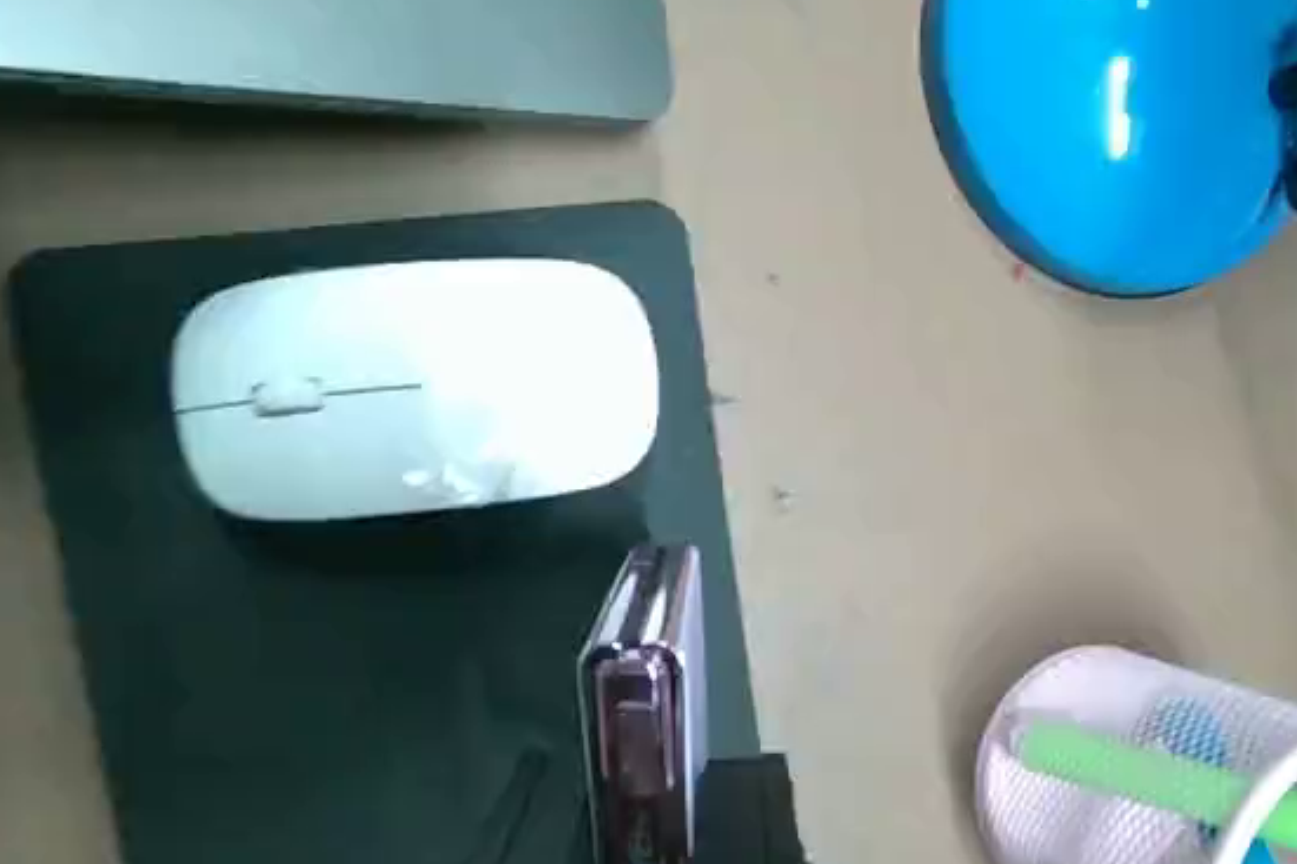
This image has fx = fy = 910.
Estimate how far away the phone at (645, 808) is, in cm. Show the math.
Actual size ≈ 1.3 cm
Edge pixels: (590, 809), (692, 808)
Size in pixels = √((692 - 590)² + (809 - 808)²) = 102 px
Distance from the camera = focal length × actual size / size in pixels = 910 × 1.3 / 102 = 11.6 cm
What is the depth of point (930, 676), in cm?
27.4
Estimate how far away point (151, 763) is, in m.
0.221
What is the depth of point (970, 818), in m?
0.281
